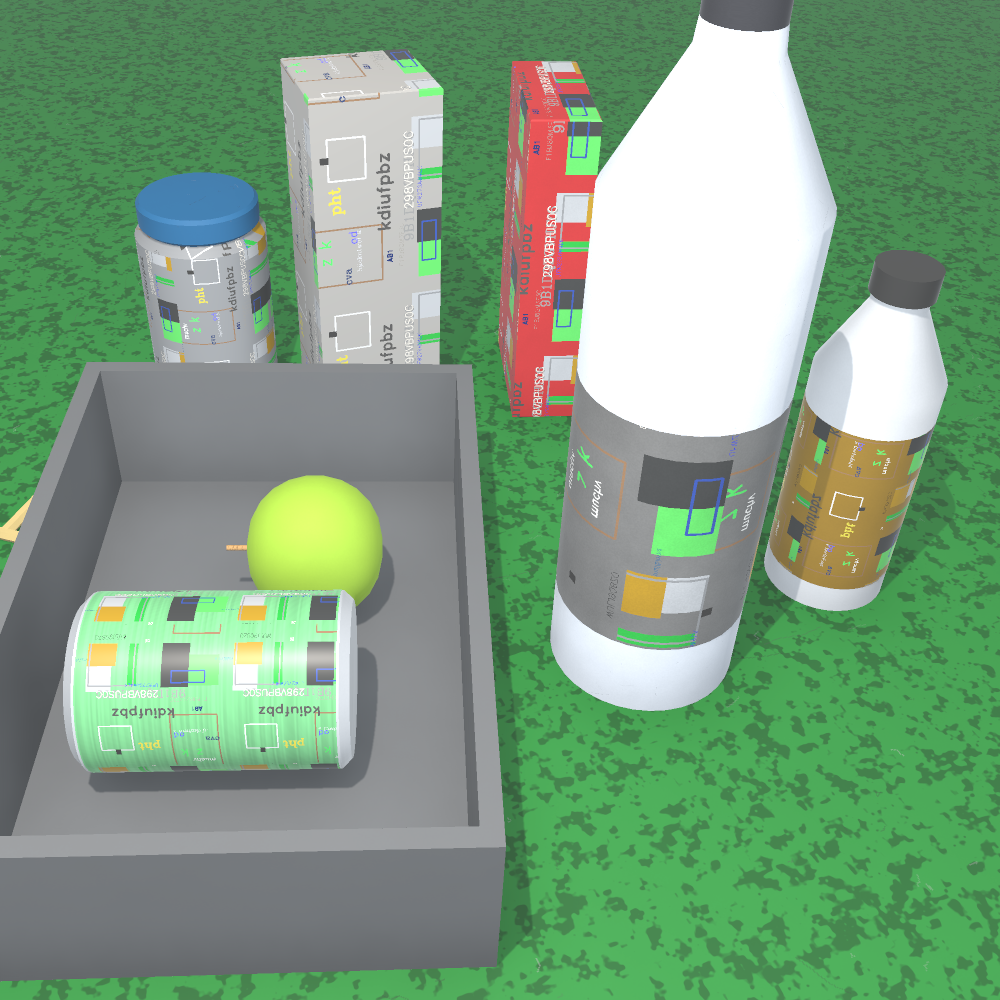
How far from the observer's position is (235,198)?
0.645 m

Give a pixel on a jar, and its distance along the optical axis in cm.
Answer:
[205, 270], 63.5 cm

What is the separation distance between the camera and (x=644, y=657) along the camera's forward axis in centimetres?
52.3

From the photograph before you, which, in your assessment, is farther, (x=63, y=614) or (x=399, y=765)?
(x=63, y=614)

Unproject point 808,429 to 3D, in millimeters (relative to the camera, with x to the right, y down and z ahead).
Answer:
(145, -33, 558)

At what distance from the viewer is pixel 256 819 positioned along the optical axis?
486mm

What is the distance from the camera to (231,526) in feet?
2.061

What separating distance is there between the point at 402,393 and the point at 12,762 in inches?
10.43

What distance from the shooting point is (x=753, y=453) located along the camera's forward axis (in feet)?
1.514

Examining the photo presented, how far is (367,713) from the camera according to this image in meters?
0.532

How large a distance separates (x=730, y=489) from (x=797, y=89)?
15.1cm

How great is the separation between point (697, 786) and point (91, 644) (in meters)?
0.259

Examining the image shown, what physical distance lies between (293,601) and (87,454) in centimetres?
17.1

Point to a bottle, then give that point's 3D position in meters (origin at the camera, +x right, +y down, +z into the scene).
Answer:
(688, 362), at (0.068, -0.050, 0.428)

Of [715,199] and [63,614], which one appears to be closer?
[715,199]

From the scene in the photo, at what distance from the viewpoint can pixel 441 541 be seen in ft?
2.055

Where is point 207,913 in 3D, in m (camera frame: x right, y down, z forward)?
(-0.101, 0.143, 0.411)

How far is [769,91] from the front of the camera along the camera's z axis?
0.392 meters

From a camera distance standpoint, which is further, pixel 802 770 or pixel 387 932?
pixel 802 770
